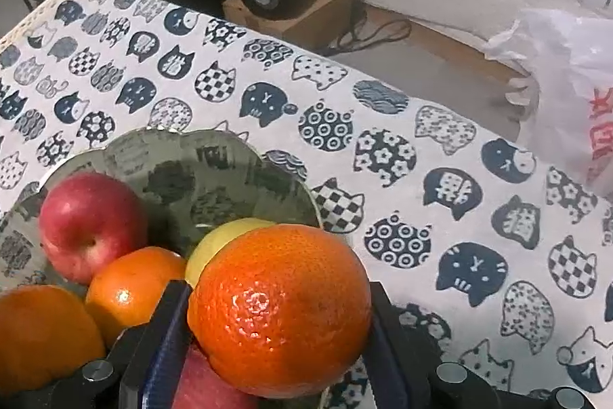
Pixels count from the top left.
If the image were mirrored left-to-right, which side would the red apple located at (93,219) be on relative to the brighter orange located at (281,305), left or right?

right

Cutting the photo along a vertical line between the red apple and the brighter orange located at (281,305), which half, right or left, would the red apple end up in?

left

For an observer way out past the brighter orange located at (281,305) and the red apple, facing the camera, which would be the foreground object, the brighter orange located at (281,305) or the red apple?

the red apple

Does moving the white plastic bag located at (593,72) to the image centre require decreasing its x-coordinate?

yes

